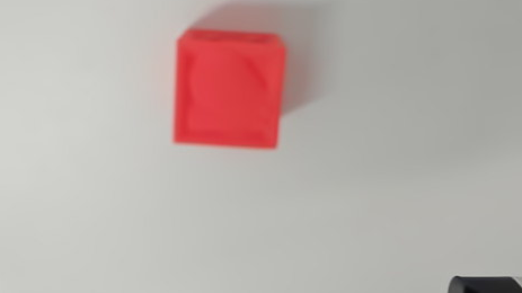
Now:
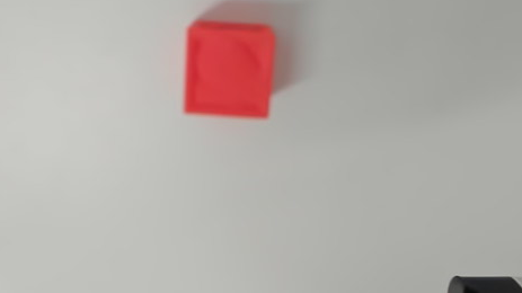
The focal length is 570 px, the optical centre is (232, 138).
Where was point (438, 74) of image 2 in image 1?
[477, 92]
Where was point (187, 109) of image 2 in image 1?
[178, 138]
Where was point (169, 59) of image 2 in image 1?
[158, 74]
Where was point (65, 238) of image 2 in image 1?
[37, 282]
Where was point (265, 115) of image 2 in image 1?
[272, 146]
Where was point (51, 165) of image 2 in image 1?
[19, 198]
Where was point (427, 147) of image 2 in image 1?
[464, 177]
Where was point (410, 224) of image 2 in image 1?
[442, 267]
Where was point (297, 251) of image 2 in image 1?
out of view
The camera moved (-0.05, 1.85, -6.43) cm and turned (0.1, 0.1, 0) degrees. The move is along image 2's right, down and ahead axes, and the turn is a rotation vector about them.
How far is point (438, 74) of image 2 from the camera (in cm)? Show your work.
Same point in image 1: (477, 92)
Lens distortion: small
Corrected for the turn = (477, 92) rotated by (-0.1, -0.1, 0) degrees = (476, 93)
Shift in x = 476 - 438 = 38 px
Pixels from centre = 476 - 232 = 244 px
Depth = (focal length * move right - pixels from centre * move ahead) / shift = (570 * (-0.05) - 244 * (-6.43)) / 38 = (-28.5 - (-1568.92)) / 38 = 1540.42 / 38 = 40.5 cm
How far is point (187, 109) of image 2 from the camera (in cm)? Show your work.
Same point in image 1: (178, 138)
Lens distortion: small
Corrected for the turn = (178, 138) rotated by (-0.1, -0.1, 0) degrees = (177, 139)
Shift in y = 139 - 109 = 30 px
Pixels from centre = 139 - 138 = 1 px
Depth = (focal length * move down - pixels from centre * move ahead) / shift = (570 * 1.85 - 1 * (-6.43)) / 30 = (1054.5 - (-6.43)) / 30 = 1060.93 / 30 = 35.4 cm
